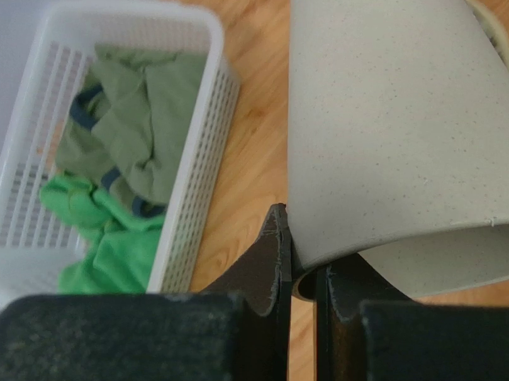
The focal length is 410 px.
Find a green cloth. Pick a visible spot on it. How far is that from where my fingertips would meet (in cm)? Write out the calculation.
Where the fingertips would meet: at (306, 219), depth ≈ 14.9 cm
Green cloth: at (128, 123), depth ≈ 46.5 cm
Ahead = object depth − fingertip depth = 46.5 − 14.9 = 31.6 cm
Right of the fingertips ≈ -20.5 cm
Down from the fingertips ≈ -6.9 cm
Straight-line distance = √(ahead² + right² + down²) = √(31.6² + (-20.5)² + (-6.9)²) = 38.3 cm
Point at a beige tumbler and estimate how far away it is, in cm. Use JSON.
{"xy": [432, 187], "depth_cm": 8.9}
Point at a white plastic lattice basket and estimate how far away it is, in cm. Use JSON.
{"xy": [29, 246], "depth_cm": 49.8}
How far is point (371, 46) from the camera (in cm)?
11.6
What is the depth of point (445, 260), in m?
0.15
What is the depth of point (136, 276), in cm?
44.6
